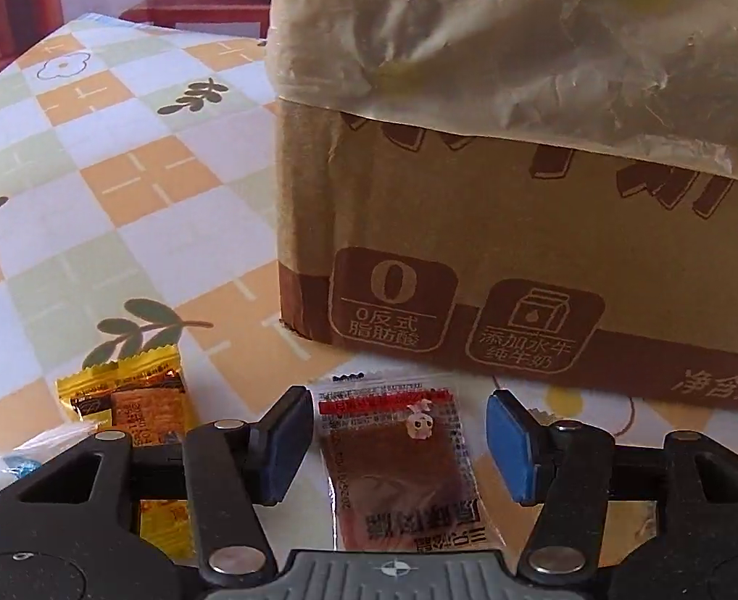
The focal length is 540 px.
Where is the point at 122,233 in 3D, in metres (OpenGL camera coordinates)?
(-0.105, 0.027, -0.214)

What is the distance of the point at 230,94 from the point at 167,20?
30.5 centimetres

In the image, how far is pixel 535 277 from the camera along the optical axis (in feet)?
0.469

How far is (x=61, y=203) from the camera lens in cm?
22.3

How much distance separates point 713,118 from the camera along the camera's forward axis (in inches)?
3.70

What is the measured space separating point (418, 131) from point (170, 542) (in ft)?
0.410

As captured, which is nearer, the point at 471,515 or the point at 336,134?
the point at 336,134

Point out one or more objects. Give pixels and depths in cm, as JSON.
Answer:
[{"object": "yellow packet", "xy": [135, 409], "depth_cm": 15.1}, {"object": "red-brown snack", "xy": [403, 461], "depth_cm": 14.8}, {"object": "large cardboard box", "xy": [589, 290], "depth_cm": 14.4}]

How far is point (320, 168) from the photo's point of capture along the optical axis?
129 mm

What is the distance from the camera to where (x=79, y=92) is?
0.291 m

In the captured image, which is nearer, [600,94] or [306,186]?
[600,94]

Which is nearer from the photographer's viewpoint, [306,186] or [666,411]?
[306,186]

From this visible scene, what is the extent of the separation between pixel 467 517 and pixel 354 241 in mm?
85

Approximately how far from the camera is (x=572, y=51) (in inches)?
3.67

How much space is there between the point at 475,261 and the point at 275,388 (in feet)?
0.257

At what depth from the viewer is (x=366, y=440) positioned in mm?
149

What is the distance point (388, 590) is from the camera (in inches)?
2.26

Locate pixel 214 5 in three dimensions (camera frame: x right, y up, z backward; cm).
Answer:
(-17.3, 31.9, -51.4)
